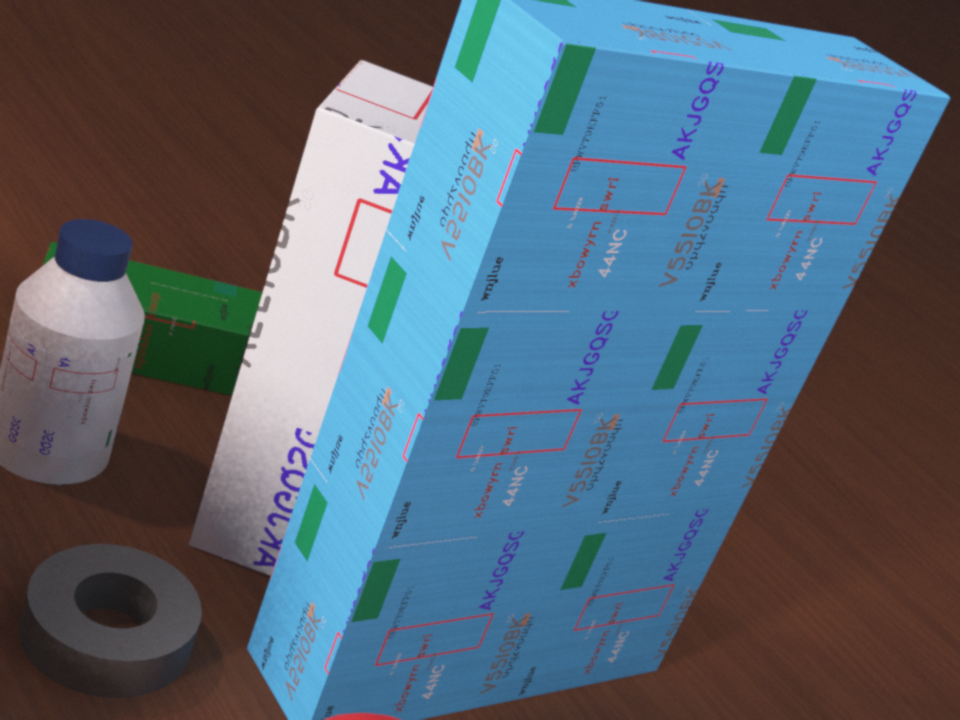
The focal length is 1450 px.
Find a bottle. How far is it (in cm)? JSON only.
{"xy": [69, 357], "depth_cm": 60.4}
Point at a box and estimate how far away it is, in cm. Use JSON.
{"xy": [577, 347], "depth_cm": 50.1}
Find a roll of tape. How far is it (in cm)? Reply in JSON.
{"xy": [100, 648], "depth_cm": 53.4}
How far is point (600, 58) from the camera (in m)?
0.430
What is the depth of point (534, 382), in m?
0.500
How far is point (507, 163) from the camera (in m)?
0.441
